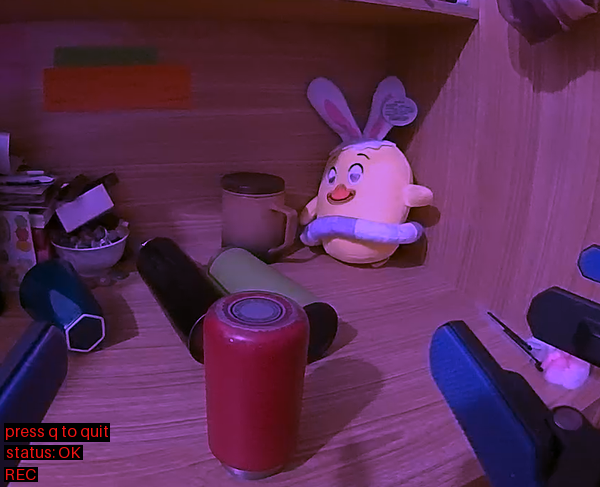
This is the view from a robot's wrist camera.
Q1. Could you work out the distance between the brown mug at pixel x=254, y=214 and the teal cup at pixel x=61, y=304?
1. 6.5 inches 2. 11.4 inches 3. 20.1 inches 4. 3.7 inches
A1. 2.

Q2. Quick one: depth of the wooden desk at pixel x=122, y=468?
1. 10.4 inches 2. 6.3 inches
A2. 1.

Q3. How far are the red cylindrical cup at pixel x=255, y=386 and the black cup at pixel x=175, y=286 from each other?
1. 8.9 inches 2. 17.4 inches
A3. 1.

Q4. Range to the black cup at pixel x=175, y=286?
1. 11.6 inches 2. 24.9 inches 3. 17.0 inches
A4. 3.

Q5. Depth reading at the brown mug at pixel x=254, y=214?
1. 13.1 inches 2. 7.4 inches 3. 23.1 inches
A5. 3.

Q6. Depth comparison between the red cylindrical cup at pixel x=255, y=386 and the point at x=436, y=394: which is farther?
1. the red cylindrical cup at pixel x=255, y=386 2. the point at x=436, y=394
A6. 2.

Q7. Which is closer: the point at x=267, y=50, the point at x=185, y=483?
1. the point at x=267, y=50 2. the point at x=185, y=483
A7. 2.

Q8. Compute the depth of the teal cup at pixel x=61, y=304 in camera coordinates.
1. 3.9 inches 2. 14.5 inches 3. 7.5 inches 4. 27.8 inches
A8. 2.

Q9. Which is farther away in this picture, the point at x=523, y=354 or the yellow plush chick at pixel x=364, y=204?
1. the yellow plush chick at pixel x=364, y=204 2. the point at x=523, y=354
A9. 1.

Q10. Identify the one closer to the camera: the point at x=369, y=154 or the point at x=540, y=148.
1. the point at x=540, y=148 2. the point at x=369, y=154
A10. 1.

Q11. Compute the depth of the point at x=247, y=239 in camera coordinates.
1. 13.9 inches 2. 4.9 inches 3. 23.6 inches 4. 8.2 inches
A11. 3.

